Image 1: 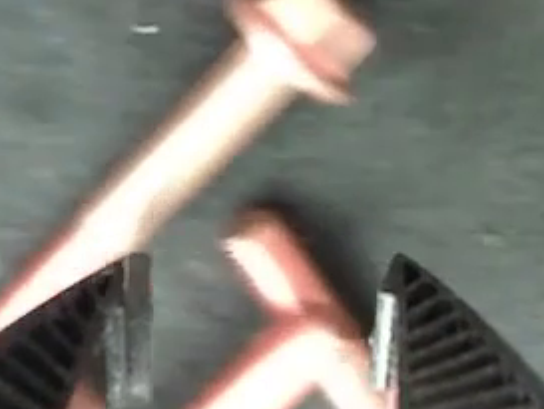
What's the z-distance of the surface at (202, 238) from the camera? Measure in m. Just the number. 0.175
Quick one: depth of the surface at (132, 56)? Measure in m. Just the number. 0.159
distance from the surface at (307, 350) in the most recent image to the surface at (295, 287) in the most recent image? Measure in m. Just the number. 0.012
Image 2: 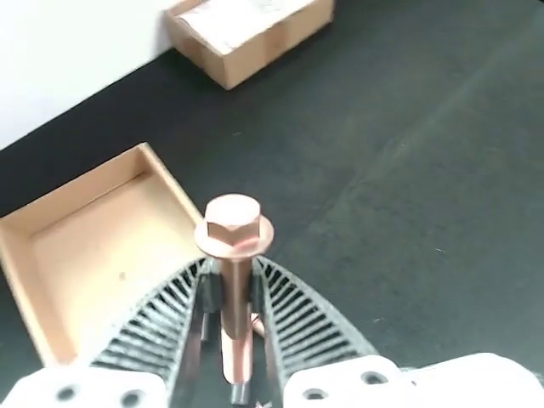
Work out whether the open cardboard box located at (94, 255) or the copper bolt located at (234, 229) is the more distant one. open cardboard box
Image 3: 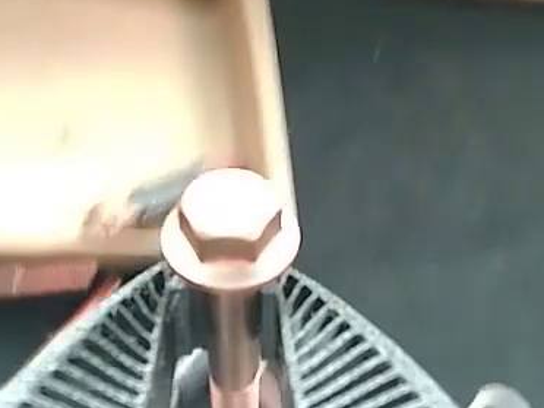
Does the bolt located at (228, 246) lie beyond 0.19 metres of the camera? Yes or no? no
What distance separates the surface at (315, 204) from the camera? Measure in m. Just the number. 0.336
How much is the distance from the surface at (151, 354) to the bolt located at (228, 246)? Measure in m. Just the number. 0.020
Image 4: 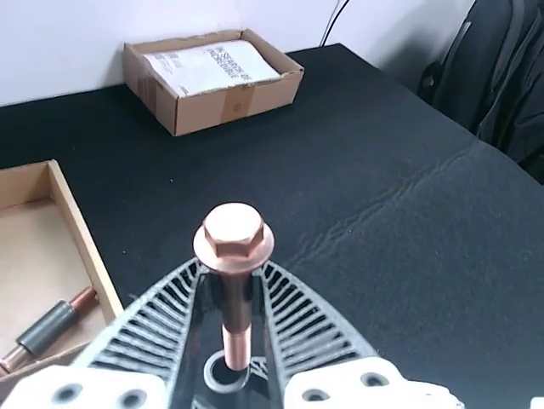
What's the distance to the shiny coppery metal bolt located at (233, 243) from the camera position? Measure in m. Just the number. 0.105
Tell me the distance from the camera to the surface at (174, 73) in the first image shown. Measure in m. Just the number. 0.161
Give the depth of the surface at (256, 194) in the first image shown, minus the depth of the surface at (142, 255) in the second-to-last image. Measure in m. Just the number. -0.089
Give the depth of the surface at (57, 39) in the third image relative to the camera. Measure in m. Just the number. 0.309
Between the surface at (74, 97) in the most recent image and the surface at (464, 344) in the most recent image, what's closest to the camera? surface at (464, 344) in the most recent image
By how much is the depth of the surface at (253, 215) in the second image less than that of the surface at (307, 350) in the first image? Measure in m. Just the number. 0.058
